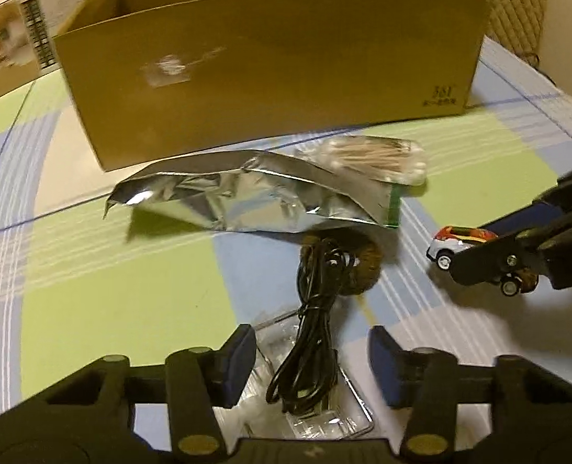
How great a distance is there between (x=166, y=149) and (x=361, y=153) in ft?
0.505

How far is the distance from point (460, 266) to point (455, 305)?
36mm

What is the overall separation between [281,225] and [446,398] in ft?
0.556

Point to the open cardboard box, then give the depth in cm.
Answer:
[270, 59], 25.7 cm

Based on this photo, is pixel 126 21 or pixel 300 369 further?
pixel 126 21

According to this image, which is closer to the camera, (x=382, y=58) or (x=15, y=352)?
(x=15, y=352)

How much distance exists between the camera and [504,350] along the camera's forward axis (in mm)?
190

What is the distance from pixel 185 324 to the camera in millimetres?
214

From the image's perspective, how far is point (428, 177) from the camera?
283 mm

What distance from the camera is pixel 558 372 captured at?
0.176 metres

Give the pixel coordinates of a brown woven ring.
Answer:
(366, 263)

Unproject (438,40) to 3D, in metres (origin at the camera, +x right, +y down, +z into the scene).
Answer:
(0.119, -0.154, 0.267)

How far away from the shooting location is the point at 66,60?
218 millimetres

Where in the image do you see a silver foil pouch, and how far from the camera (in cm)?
[239,199], 23.0 cm

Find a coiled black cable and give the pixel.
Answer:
(307,340)

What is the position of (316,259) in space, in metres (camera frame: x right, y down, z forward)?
(0.016, 0.014, 0.198)

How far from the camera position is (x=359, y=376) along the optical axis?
0.189 meters

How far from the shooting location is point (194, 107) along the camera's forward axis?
0.907ft

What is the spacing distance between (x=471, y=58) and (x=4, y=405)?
1.422 ft

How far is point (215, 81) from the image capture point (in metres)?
0.263

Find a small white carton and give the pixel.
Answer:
[20,32]

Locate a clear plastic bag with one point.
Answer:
(323,421)

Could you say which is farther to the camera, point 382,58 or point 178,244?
point 382,58
